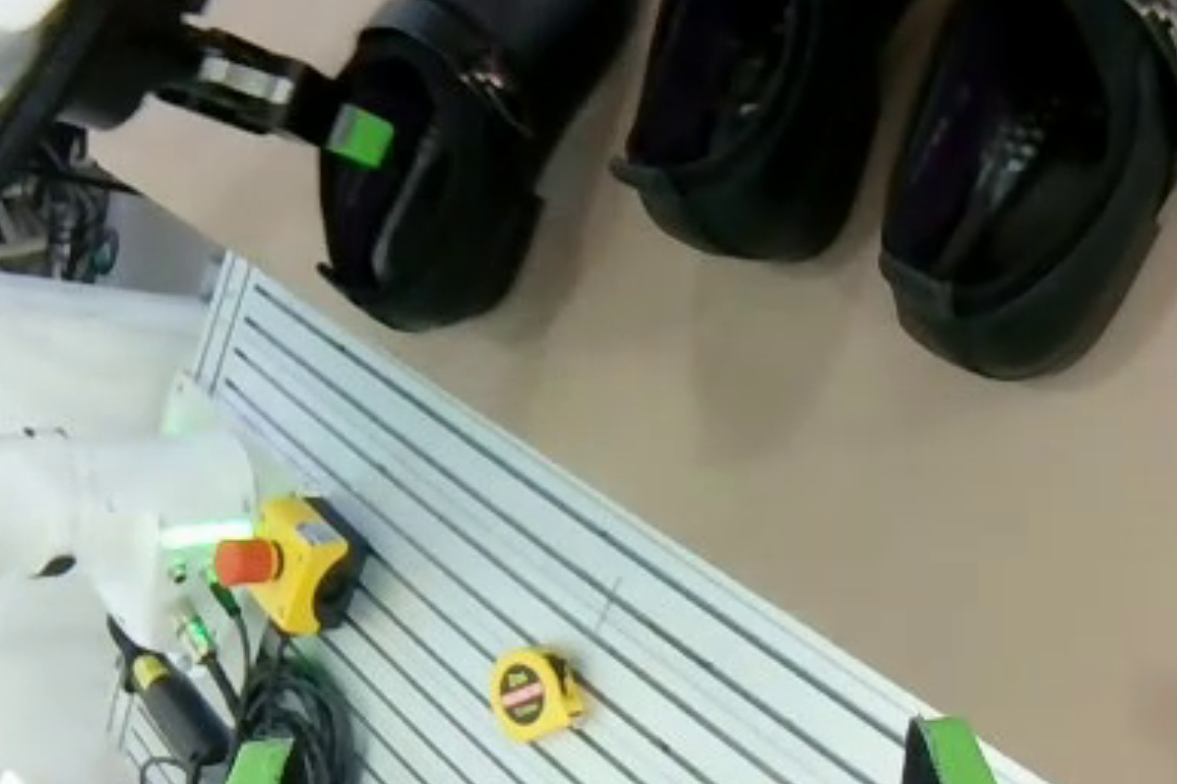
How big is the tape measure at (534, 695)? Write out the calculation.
Physical size ≈ 5.8 cm
Edge pixels: (516, 650), (550, 735)
Size in the image = √((550 - 516)² + (735 - 650)²) = 92 px
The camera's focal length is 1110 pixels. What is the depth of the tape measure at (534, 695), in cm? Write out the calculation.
Distance = focal length × physical size / size in the image = 1110 × 5.8 / 92 = 70.0 cm
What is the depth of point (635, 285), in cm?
49.6
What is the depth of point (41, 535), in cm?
76.2
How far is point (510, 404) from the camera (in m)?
0.544
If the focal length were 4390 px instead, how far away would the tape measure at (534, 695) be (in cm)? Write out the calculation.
Distance = focal length × physical size / size in the image = 4390 × 5.8 / 92 = 276.8 cm
